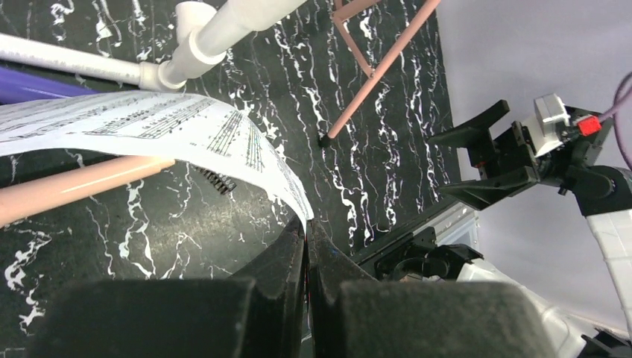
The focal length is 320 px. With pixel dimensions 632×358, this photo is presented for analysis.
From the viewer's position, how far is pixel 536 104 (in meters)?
0.41

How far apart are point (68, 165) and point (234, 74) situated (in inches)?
9.63

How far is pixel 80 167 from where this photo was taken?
1.242 feet

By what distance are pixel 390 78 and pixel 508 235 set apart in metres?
0.52

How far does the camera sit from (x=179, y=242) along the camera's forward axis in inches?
17.67

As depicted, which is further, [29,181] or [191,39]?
[29,181]

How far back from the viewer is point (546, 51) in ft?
2.03

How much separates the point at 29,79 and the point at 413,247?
68.9 cm

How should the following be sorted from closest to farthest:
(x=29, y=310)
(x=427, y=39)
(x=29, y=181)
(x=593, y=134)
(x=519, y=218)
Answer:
(x=29, y=181) < (x=29, y=310) < (x=593, y=134) < (x=427, y=39) < (x=519, y=218)

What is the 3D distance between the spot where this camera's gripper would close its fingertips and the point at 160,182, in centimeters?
34.4

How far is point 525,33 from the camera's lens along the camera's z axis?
2.087 ft

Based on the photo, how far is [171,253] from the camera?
1.458ft

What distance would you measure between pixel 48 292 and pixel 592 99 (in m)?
0.90

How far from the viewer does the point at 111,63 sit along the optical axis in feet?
1.21

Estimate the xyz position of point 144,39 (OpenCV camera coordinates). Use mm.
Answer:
(-212, -183, 410)

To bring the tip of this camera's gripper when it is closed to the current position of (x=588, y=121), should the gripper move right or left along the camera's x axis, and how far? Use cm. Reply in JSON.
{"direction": "right", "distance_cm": 33.3}

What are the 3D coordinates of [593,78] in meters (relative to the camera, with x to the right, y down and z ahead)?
(0.515, -0.188, 0.578)

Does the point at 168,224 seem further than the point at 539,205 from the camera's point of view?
No

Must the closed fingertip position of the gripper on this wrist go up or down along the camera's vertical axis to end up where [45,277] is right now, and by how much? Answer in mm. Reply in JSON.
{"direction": "down", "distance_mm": 92}

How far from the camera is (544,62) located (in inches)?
24.68

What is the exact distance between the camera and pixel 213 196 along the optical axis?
472mm

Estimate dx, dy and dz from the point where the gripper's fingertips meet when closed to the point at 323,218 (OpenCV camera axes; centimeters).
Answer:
(2.7, 4.9, 44.0)

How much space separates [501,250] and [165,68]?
0.89m

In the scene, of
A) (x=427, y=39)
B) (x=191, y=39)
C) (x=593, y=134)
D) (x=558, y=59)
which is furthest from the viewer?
(x=427, y=39)

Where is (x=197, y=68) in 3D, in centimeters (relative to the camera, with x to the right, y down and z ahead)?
(-10.6, -10.7, 30.0)

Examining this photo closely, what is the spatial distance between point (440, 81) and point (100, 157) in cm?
70.8
